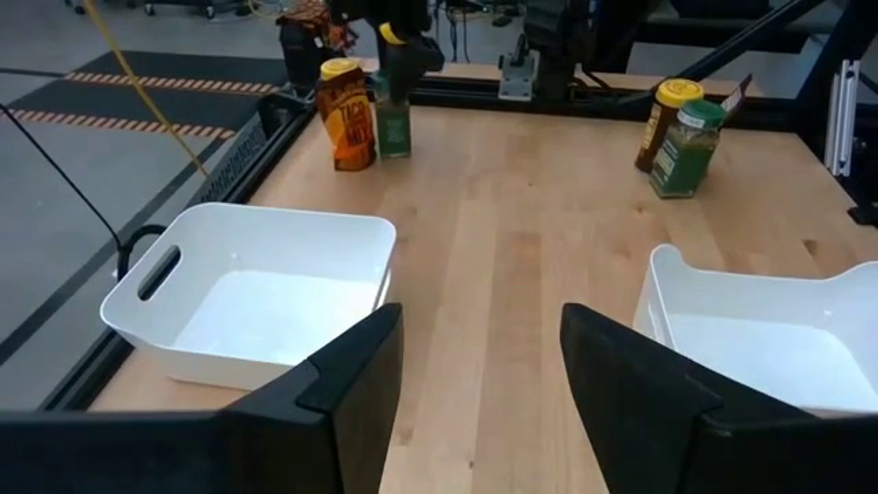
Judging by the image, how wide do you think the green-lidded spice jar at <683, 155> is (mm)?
It measures about 51 mm.
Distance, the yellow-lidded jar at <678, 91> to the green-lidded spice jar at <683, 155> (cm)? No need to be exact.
Roughly 8 cm in a straight line.
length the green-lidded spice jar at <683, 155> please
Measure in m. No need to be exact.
It's about 0.11 m long.
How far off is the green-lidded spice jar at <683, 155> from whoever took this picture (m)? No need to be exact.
That's 0.49 m.
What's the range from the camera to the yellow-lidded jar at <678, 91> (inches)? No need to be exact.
Roughly 20 in.
